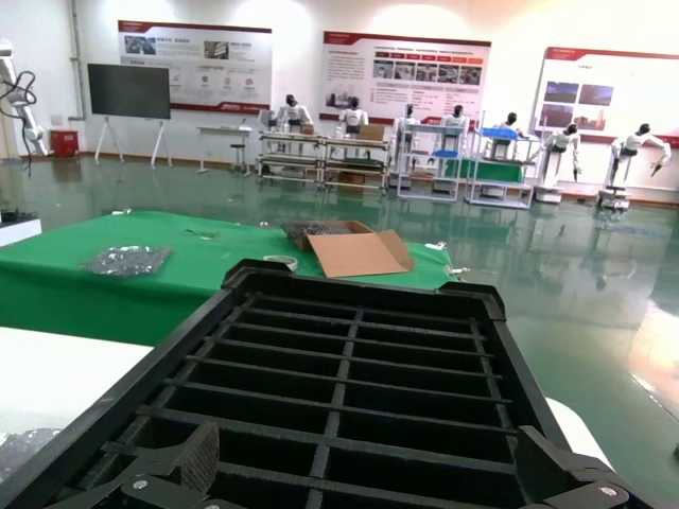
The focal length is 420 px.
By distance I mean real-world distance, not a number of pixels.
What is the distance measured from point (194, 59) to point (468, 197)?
5.00 m

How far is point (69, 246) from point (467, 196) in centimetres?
622.8

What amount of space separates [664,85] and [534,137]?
197.0 centimetres

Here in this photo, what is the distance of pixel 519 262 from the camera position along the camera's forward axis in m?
4.12

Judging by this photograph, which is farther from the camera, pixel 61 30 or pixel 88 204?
pixel 61 30

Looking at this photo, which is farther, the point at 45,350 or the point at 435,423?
the point at 45,350

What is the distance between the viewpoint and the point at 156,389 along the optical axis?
343mm

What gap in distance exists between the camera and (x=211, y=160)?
23.524ft

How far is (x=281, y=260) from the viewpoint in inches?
44.45

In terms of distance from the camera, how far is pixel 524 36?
19.988 feet

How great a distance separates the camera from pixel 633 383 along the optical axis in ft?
7.73

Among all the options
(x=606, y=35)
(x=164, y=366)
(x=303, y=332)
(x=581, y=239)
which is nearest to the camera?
(x=164, y=366)

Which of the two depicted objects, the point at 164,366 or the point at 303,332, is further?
the point at 303,332

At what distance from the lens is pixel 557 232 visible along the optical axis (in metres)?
5.19

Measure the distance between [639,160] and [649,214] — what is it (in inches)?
32.52

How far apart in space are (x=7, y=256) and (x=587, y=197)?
7102mm

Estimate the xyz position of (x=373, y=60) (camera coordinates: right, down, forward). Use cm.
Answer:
(51.8, -315.9, 665.8)

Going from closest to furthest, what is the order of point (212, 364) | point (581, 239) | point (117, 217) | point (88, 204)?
point (212, 364), point (117, 217), point (88, 204), point (581, 239)

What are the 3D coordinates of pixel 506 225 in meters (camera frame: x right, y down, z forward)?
(2.136, -0.414, 5.377)

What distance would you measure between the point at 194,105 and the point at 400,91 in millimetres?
3441

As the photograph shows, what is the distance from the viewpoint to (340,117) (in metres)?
6.90

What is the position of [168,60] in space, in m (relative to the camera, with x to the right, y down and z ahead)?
(-2.858, -3.234, 6.786)

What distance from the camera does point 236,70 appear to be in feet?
22.41
